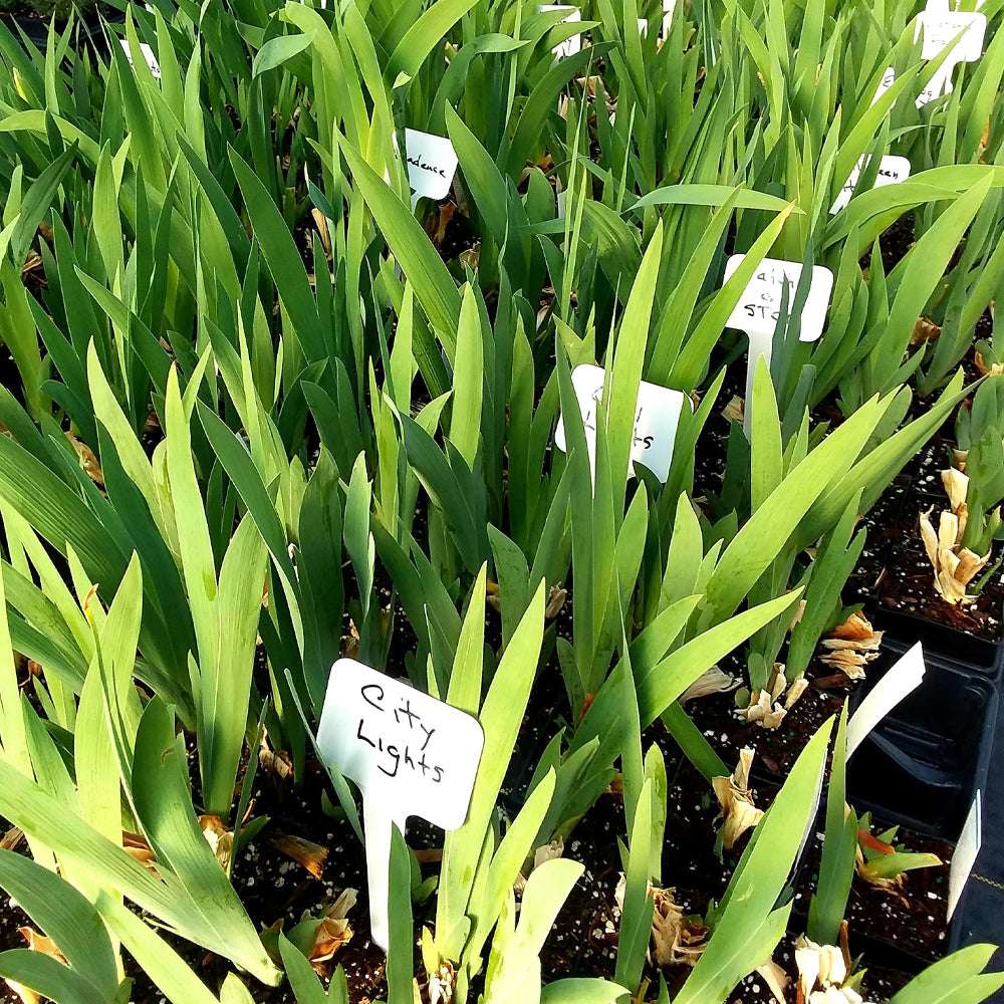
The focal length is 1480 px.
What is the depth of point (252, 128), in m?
0.833
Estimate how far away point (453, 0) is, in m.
0.770
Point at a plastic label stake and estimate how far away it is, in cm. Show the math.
Location: (398, 763)
Edge pixels: (382, 673), (386, 950)
Span in the image = sqrt((386 - 382)**2 + (950 - 673)**2) = 277 px
Physical span ~ 9.7 cm
Distance = focal length * physical span / span in the image = 1480 * 9.7 / 277 = 51.8 cm
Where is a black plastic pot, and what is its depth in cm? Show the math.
Location: (928, 751)
Edge pixels: (898, 821), (962, 669)
Span in the image = sqrt((962 - 898)**2 + (821 - 669)**2) = 165 px
Physical span ~ 7.7 cm
Distance = focal length * physical span / span in the image = 1480 * 7.7 / 165 = 69.1 cm
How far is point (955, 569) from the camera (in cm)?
74.9
